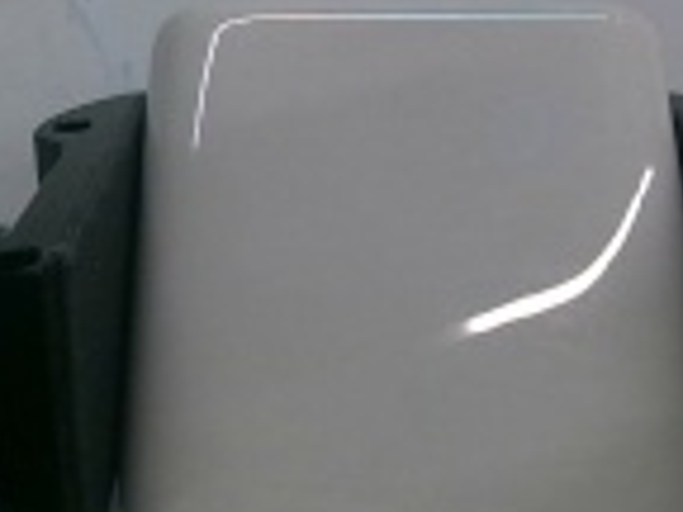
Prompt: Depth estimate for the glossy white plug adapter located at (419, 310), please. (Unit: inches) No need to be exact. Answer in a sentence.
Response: From the lens, the glossy white plug adapter located at (419, 310) is about 3 inches away.

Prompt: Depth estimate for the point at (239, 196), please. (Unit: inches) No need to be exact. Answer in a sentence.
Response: From the lens, the point at (239, 196) is about 3 inches away.

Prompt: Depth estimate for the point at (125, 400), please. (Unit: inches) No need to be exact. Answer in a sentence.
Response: From the lens, the point at (125, 400) is about 3 inches away.

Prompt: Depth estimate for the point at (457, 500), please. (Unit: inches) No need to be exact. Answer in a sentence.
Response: From the lens, the point at (457, 500) is about 3 inches away.

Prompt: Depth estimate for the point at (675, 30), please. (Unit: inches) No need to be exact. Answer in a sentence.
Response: From the lens, the point at (675, 30) is about 5 inches away.

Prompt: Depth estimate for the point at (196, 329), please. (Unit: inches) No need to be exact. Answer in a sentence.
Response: From the lens, the point at (196, 329) is about 3 inches away.

